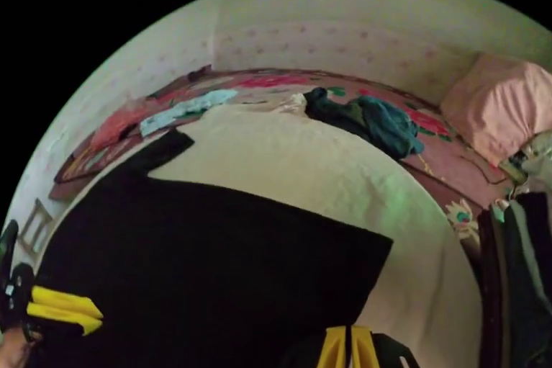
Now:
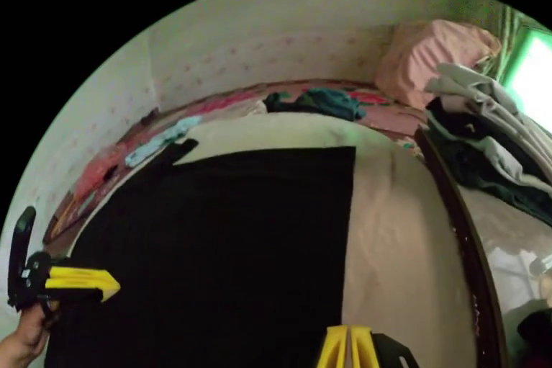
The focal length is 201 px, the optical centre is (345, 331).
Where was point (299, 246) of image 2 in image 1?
out of view
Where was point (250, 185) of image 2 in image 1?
[196, 286]
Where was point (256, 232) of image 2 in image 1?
out of view
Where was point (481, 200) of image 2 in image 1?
out of view
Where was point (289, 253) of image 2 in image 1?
out of view
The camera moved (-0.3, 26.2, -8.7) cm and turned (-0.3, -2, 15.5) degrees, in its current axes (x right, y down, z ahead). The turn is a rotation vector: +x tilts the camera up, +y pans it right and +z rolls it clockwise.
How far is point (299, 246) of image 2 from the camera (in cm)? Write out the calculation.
In image 1: out of view, so can't triangulate
Estimated depth ≈ 26.2 cm
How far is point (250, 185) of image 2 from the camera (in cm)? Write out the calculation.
In image 1: (196, 286)
Lens distortion: too large to triangulate
Estimated depth ≈ 29.1 cm
